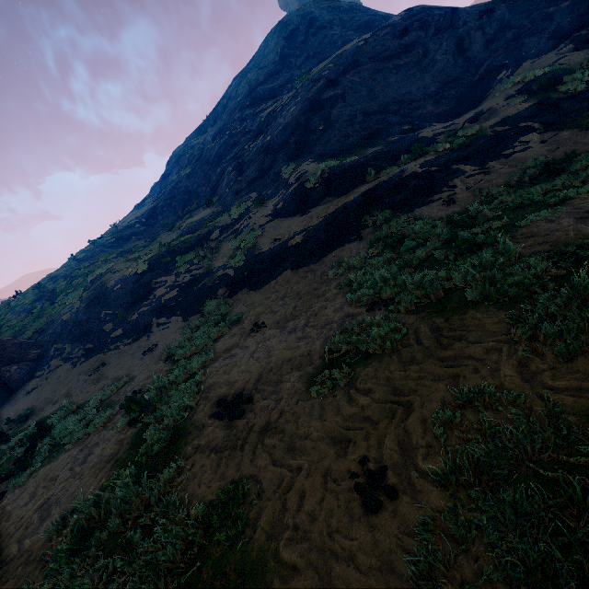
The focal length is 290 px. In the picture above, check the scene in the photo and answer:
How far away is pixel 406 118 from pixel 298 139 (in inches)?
238

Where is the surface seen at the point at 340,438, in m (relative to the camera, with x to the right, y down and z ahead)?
(0.51, 1.61, 3.29)

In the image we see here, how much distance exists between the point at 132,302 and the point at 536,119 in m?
18.6

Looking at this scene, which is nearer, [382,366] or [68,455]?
[382,366]

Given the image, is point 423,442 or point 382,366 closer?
point 423,442

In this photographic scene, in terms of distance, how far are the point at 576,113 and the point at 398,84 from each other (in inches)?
414

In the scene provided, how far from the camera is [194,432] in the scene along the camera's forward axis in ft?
15.9

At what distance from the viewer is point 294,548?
245 cm

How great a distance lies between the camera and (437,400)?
3.12 m

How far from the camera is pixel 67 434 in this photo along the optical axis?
7.48 metres

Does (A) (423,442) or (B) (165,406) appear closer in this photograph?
(A) (423,442)

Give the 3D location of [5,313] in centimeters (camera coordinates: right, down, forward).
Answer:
(-2322, 151, 2362)

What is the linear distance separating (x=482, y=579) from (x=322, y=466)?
1.58 meters

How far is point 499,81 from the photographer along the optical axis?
15555mm

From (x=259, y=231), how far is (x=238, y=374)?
882cm

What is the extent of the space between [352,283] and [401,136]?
1098 centimetres

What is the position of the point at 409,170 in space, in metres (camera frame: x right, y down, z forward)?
(4.33, -4.64, 11.04)

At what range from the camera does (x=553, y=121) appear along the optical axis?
10.2 m

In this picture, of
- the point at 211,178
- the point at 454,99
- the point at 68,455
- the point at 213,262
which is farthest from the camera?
the point at 211,178

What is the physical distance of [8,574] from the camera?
151 inches

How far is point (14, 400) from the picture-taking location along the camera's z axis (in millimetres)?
13227

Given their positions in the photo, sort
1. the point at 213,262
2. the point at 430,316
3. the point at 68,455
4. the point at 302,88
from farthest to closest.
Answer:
the point at 302,88 > the point at 213,262 > the point at 68,455 > the point at 430,316

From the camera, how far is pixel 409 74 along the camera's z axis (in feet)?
58.5
